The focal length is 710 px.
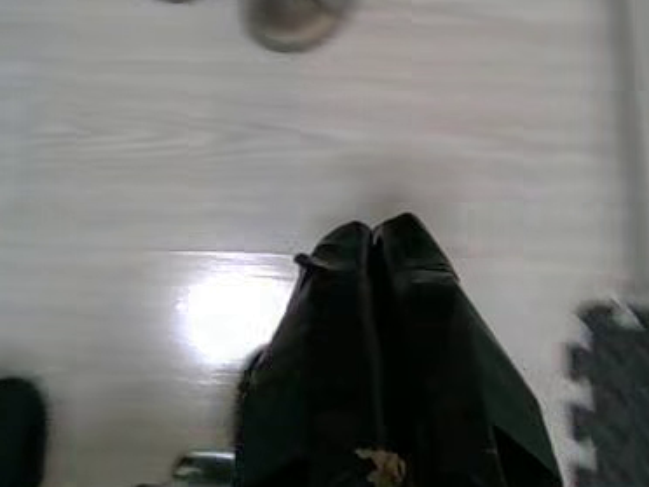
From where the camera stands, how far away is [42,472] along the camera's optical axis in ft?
2.16

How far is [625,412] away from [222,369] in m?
0.36

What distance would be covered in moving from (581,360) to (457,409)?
2.128 feet

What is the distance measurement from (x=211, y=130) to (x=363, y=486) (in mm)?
644

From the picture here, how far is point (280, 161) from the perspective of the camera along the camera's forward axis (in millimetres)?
684

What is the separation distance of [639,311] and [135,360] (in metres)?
0.47

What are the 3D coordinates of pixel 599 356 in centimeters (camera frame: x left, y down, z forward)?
(-24.9, 10.1, 66.9)

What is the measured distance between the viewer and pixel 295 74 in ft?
2.26

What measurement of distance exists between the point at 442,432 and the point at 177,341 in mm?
624

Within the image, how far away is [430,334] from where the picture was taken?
0.08 m

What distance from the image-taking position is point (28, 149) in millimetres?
696

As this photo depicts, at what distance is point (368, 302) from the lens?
0.266 ft

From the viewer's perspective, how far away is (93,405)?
0.66 meters

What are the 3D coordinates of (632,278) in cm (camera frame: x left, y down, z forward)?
(-28.6, 3.1, 67.8)

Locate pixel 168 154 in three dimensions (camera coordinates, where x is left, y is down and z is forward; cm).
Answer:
(15.3, -8.7, 68.5)

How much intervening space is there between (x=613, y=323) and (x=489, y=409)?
2.141 ft

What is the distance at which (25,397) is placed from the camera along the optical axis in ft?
2.14

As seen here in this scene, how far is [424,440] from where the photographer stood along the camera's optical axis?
69 millimetres
